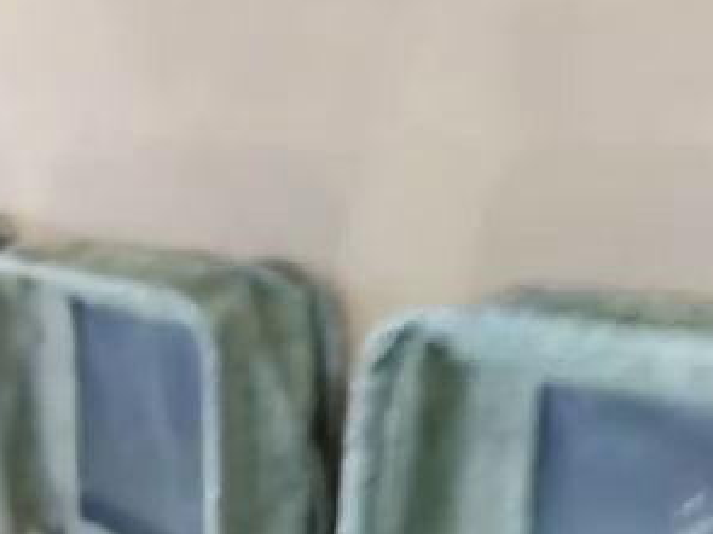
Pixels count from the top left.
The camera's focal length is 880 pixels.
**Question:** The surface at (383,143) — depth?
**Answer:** 39.7 cm

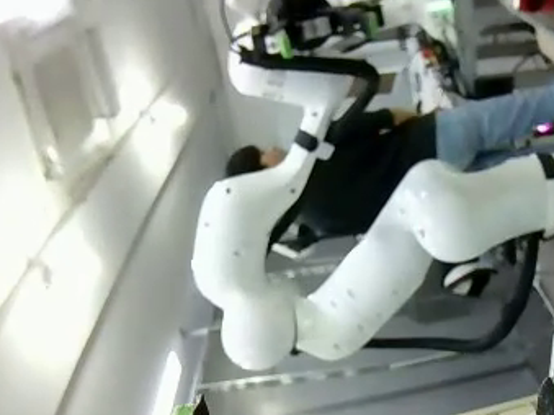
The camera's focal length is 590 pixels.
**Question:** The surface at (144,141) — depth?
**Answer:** 388.6 cm

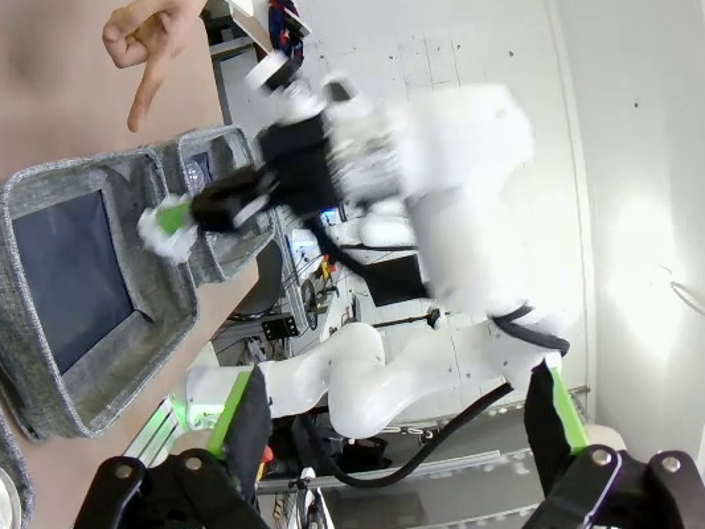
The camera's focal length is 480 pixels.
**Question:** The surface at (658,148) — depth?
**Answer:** 211.0 cm

